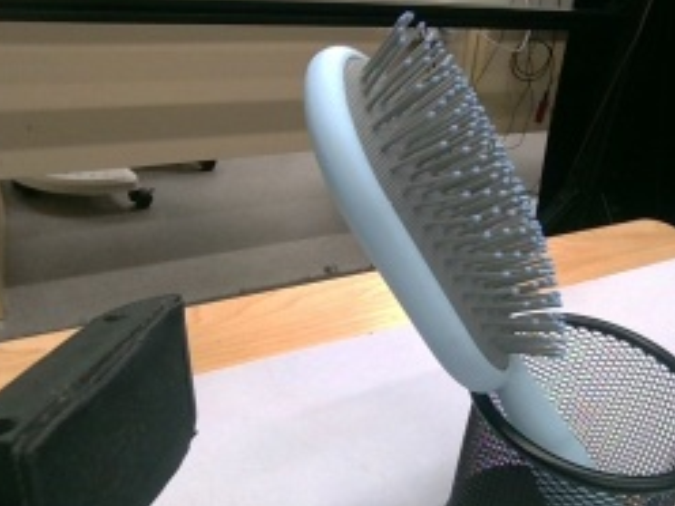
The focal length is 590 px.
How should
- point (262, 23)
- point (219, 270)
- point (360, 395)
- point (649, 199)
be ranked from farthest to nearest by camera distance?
1. point (219, 270)
2. point (649, 199)
3. point (262, 23)
4. point (360, 395)

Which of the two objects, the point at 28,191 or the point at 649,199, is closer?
the point at 649,199

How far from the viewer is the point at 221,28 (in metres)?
1.256

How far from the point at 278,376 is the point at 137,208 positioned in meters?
1.637

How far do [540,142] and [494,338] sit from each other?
172.2 centimetres

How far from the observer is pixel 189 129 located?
135.2cm

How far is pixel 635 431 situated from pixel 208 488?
19.1 cm

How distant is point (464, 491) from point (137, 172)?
200.5cm

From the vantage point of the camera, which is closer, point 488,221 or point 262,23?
point 488,221

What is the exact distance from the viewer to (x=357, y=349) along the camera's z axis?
14.27 inches

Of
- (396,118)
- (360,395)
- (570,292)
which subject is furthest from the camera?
(570,292)

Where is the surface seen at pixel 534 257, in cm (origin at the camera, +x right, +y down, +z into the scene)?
(5.8, 0.1, 16.9)

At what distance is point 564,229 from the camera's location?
146.6cm

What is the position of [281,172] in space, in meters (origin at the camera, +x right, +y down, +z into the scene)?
(-0.192, -0.286, 2.166)

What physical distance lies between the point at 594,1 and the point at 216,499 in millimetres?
1324

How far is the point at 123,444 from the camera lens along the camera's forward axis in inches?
2.92

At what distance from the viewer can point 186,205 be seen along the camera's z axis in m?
1.899

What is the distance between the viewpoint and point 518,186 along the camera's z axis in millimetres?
169

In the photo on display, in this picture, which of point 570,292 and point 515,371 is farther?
point 570,292

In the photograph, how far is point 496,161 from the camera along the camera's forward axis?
6.30 inches

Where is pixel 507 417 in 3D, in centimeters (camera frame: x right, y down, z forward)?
(5.9, 5.7, 19.5)

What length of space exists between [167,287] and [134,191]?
467mm

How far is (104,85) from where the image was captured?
1.242 meters
